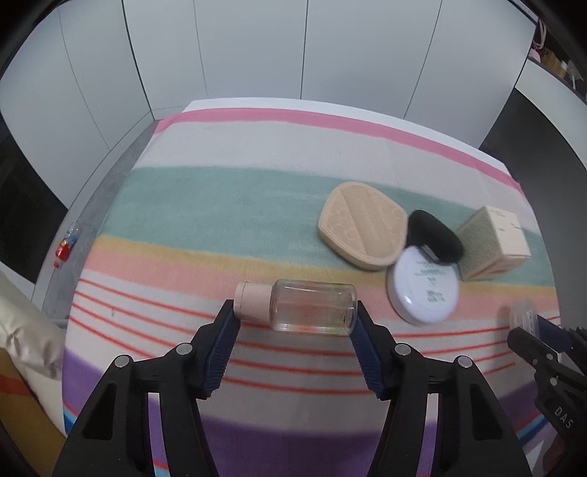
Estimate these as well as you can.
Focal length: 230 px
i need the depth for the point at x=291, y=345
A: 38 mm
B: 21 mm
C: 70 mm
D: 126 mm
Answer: D
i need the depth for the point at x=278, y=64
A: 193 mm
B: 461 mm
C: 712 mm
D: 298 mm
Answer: C
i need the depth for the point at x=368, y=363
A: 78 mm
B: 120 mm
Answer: A
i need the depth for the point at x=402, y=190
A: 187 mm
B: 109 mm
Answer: A
